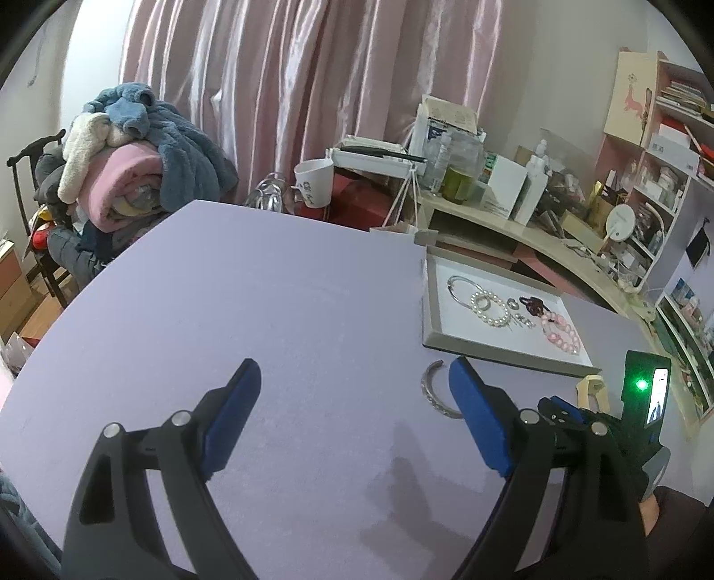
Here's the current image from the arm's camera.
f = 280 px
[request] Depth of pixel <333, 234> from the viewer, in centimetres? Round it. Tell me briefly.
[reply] The z-distance from the camera to pixel <333, 234> is 45 cm.
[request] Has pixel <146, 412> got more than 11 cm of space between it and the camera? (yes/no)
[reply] Yes
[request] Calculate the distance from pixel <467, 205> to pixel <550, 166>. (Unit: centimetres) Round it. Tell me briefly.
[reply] As the crow flies, pixel <467, 205> to pixel <550, 166> is 49 cm.
